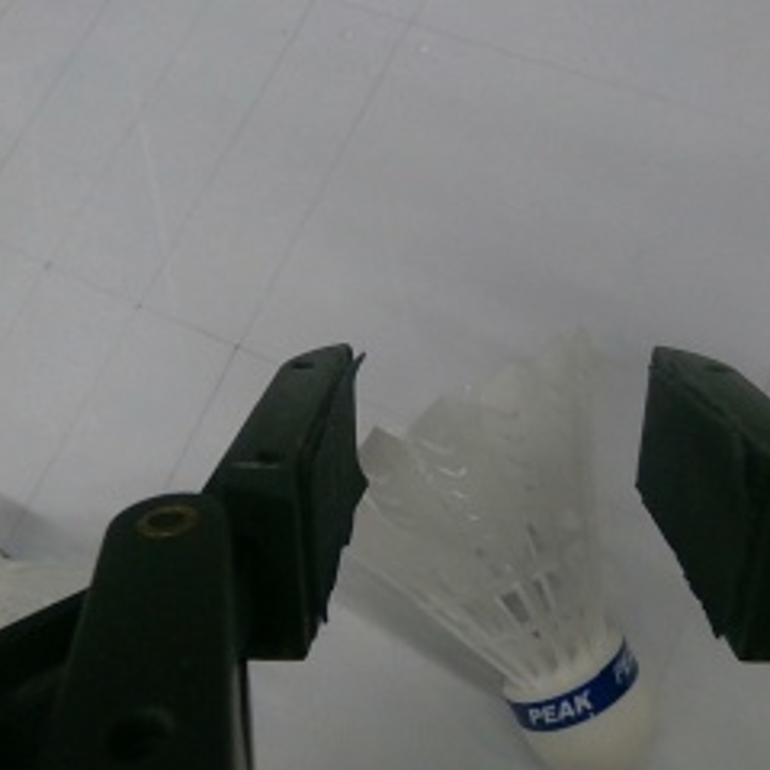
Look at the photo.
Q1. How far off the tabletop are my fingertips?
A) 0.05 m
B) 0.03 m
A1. A

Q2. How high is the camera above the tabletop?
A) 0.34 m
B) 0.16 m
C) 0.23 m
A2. B

